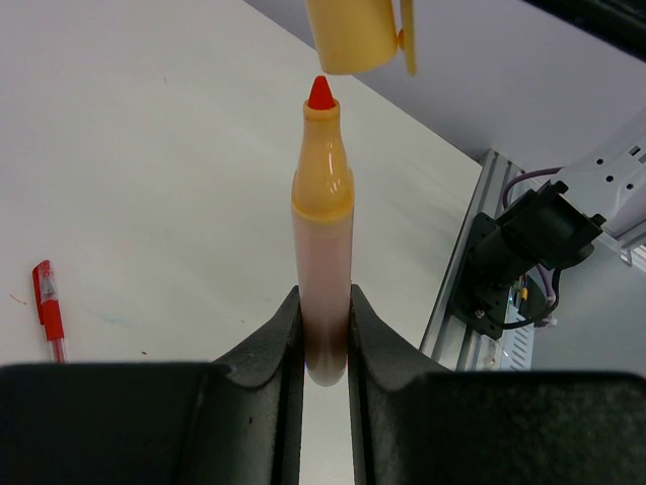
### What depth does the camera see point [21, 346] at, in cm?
27.7 centimeters.

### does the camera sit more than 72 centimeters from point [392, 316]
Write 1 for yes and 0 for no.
0

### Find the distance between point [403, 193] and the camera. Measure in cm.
54.7 centimeters.

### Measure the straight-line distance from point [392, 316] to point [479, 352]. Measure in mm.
108 millimeters.

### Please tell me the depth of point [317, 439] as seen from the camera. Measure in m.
0.319 meters.

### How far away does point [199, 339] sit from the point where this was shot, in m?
0.327 meters.

